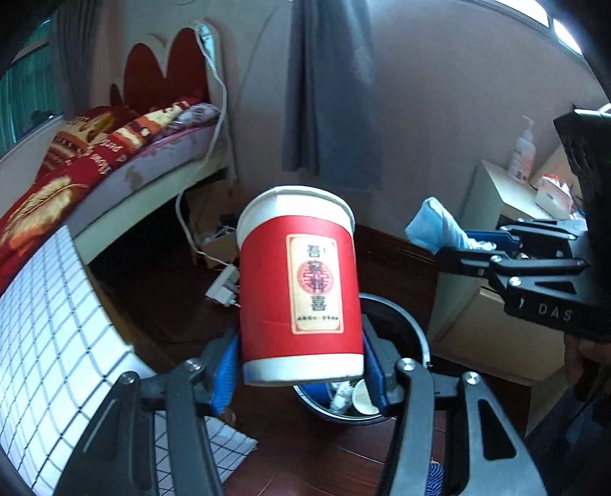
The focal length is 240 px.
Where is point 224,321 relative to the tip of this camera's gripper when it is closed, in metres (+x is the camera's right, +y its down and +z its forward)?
(-0.226, 0.152, 0.536)

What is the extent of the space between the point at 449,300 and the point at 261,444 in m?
0.571

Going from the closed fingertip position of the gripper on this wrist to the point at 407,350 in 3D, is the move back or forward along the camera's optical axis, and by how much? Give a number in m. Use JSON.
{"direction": "forward", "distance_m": 0.247}

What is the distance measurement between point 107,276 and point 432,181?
1.360m

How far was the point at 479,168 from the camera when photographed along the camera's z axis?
44.4 centimetres

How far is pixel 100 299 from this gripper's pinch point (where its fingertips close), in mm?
227

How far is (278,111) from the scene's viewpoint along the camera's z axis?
0.707 metres

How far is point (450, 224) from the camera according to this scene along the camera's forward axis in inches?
5.01

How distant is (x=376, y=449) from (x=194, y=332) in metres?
0.600

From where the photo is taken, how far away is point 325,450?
1.296ft

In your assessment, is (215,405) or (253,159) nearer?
(215,405)

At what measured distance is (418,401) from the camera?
54 millimetres

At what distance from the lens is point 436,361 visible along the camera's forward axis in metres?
0.523

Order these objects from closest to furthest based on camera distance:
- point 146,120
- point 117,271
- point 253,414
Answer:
point 253,414 → point 146,120 → point 117,271

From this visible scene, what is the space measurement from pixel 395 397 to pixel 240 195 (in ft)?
3.024

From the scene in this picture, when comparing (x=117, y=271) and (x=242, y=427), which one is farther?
(x=117, y=271)

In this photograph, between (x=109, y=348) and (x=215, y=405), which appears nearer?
(x=215, y=405)

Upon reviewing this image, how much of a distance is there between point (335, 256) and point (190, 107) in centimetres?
88.4

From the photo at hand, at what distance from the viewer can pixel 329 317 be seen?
0.266 ft

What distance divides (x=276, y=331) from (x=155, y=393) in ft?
0.168

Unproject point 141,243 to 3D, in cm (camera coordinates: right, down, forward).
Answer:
(-79.0, -8.3, 97.9)

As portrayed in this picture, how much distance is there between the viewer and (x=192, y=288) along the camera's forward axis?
76.2 cm

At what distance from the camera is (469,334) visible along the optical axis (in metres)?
0.416

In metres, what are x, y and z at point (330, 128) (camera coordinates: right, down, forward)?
(0.077, -0.321, 0.500)

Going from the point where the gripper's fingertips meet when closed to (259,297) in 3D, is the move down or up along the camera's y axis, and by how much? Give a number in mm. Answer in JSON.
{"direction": "up", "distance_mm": 20}

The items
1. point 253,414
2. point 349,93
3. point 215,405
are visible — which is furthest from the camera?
point 253,414

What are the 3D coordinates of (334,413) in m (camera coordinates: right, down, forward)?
(0.049, 0.214, 0.269)
